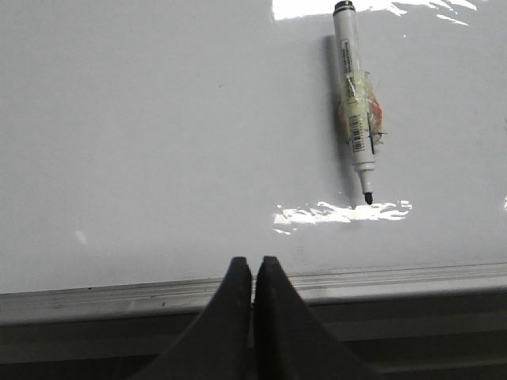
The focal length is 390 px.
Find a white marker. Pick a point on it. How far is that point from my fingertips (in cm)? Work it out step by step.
Where the fingertips would meet: at (252, 285), depth ~ 11.6 cm
White marker: at (354, 99), depth ~ 25.3 cm
Forward = object depth - fingertip depth = 25.3 - 11.6 = 13.7 cm
Right of the fingertips ~ 6.5 cm
Down from the fingertips ~ -8.1 cm
Distance = sqrt(forward**2 + right**2 + down**2) = sqrt(13.7**2 + 6.5**2 + (-8.1)**2) = 17.2 cm
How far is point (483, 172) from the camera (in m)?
0.271
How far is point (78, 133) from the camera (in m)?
0.271
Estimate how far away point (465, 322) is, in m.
0.270
